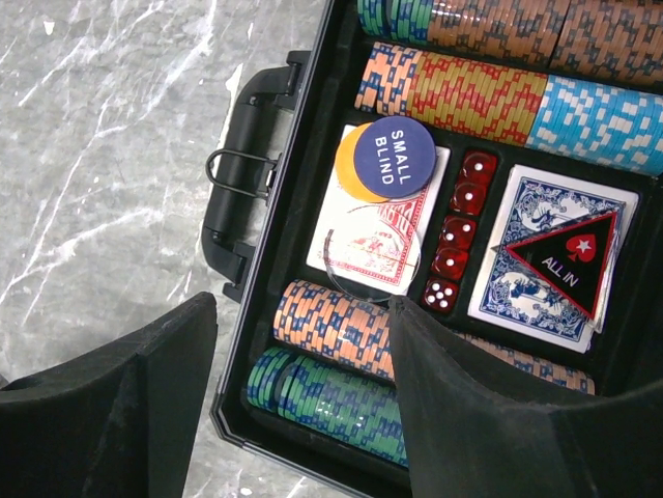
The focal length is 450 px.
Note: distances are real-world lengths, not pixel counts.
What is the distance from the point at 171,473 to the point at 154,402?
0.023 meters

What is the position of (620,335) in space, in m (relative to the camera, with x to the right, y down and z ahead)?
(0.147, 0.044, 0.233)

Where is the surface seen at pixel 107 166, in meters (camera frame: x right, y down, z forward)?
(-0.177, -0.065, 0.348)

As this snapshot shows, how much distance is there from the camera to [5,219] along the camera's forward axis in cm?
37.2

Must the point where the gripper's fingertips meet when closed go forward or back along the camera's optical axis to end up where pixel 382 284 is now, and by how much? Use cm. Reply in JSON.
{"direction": "forward", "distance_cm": 12.0}

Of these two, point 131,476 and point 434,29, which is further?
point 434,29

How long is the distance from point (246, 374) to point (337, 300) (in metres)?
0.074

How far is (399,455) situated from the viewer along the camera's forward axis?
254 mm

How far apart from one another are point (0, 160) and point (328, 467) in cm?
36.5

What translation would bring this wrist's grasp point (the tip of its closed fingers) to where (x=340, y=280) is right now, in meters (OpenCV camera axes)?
(0.016, 0.001, 0.127)

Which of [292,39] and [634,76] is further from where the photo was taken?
[292,39]

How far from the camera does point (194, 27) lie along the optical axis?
1.083 feet

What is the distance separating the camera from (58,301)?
0.360 meters

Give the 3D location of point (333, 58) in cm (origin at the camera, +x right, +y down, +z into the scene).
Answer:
(0.1, -11.3, 26.5)

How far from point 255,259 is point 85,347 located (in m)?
0.192

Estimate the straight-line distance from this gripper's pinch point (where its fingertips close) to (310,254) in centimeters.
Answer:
13.5

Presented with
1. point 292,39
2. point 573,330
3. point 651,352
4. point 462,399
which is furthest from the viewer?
point 292,39

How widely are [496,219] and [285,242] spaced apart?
12.3cm

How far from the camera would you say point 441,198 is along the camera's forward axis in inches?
10.62

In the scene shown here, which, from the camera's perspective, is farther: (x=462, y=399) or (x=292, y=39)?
(x=292, y=39)

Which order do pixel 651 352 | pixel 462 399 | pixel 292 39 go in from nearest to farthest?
pixel 462 399, pixel 651 352, pixel 292 39

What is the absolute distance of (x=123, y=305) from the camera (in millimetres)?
346

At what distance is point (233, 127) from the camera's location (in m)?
0.303

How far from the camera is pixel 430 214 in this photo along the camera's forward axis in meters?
0.266

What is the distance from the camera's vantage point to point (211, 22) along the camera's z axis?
327mm

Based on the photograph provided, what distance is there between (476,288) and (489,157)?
0.076 m

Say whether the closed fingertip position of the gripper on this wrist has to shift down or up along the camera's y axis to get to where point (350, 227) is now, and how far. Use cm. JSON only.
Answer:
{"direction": "up", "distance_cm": 3.1}
